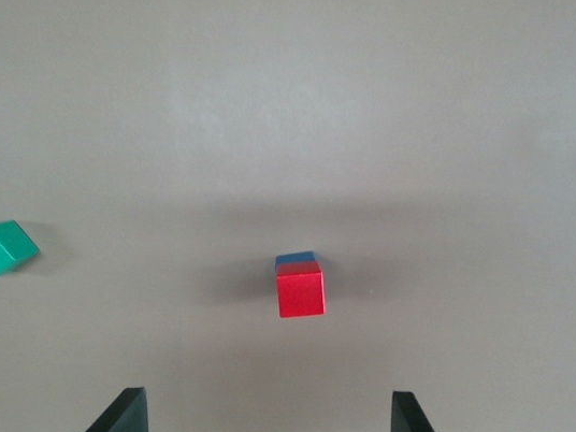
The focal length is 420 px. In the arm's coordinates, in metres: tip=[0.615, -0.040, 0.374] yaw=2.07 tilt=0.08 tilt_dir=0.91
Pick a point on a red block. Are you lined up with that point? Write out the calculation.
Red block: pixel (301, 287)
Spot straight below the gripper: (279, 239)
Error right in the image ~ 0.025 m
Error up in the image ~ -0.036 m
Image right, in the arm's axes = (cos(yaw), sin(yaw)) = (cos(2.07), sin(2.07)) = (-0.479, 0.878)
Image up, in the arm's axes = (-sin(yaw), cos(yaw)) = (-0.878, -0.479)
Move = error right * image right + error up * image up = 0.025 * (-0.479, 0.878) + (-0.036) * (-0.878, -0.479) = (0.020, 0.039) m
Goal = tip + move = (0.615, -0.040) + (0.020, 0.039) = (0.635, -0.001) m
Length of the move = sqrt(0.020**2 + 0.039**2) = 0.044 m
Lined up (within 0.02 m)? 0.044 >= 0.02, so no
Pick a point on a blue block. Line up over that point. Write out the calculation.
Blue block: pixel (296, 258)
Spot straight below the gripper: (279, 239)
Error right in the image ~ 0.021 m
Error up in the image ~ -0.020 m
Image right, in the arm's axes = (cos(yaw), sin(yaw)) = (cos(2.07), sin(2.07)) = (-0.479, 0.878)
Image up, in the arm's axes = (-sin(yaw), cos(yaw)) = (-0.878, -0.479)
Move = error right * image right + error up * image up = 0.021 * (-0.479, 0.878) + (-0.020) * (-0.878, -0.479) = (0.008, 0.028) m
Goal = tip + move = (0.615, -0.040) + (0.008, 0.028) = (0.623, -0.012) m
Length of the move = sqrt(0.008**2 + 0.028**2) = 0.029 m
Lined up to begin with (within 0.02 m)? 0.029 >= 0.02, so no
